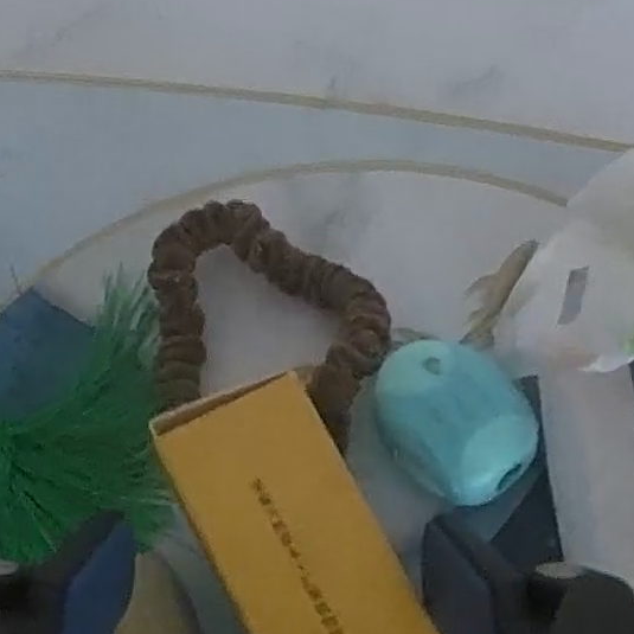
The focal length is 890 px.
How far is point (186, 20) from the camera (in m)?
0.306
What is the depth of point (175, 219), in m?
0.258
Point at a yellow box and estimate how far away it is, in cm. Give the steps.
Location: (290, 536)
Edges: (233, 600), (377, 523)
Span in the image = √((377 − 233)² + (600 − 523)²) = 163 px
True span ≈ 3.0 cm
Distance = focal length × true span / span in the image = 890 × 3.0 / 163 = 16.4 cm
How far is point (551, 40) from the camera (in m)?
0.275
